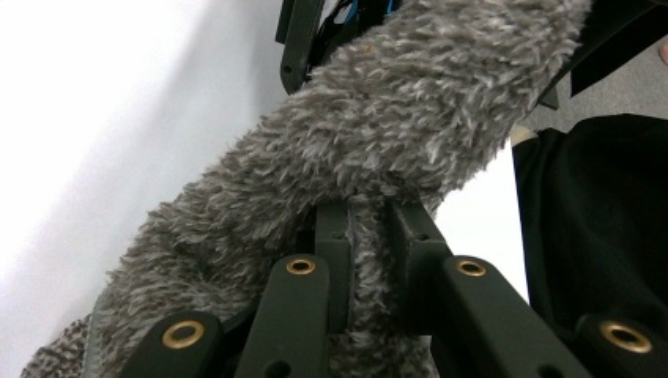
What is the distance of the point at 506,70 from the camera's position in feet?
0.268

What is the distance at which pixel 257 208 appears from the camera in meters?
0.096

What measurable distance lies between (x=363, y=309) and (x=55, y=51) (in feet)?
0.564

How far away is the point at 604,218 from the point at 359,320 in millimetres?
270

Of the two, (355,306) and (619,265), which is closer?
(355,306)

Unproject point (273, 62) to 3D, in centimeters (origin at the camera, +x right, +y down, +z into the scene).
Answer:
(-3.2, -6.7, 17.9)

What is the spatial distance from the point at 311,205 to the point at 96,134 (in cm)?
10.6

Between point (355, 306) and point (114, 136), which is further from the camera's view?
point (114, 136)

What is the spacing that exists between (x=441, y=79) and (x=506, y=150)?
137 millimetres

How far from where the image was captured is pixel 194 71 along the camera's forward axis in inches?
6.47

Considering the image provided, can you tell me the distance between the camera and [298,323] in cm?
5.6

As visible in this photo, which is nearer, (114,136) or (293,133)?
(293,133)

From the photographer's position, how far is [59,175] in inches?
5.14

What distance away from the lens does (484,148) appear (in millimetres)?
89

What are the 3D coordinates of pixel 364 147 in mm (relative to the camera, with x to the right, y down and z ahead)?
(8, -11, 88)

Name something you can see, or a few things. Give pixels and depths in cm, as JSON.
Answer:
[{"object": "grey fuzzy sock", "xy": [394, 125], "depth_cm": 8.7}]

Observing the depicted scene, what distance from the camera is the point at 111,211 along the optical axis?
13.0 centimetres

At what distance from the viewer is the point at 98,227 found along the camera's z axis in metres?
0.127
